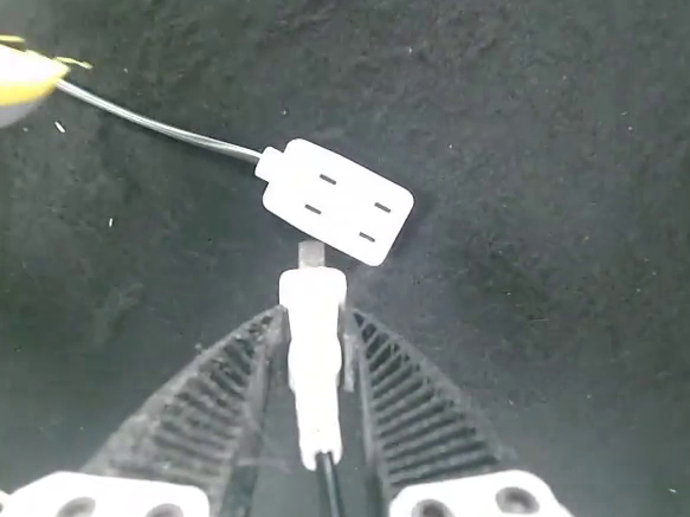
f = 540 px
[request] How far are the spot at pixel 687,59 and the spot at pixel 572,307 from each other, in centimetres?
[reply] 10.2
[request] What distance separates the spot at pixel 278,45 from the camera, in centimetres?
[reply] 19.4
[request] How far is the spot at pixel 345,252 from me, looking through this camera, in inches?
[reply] 8.3
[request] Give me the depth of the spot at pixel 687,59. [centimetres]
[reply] 19.9
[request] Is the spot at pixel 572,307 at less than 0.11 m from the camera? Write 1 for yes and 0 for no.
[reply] 0
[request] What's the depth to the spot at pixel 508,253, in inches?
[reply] 8.3
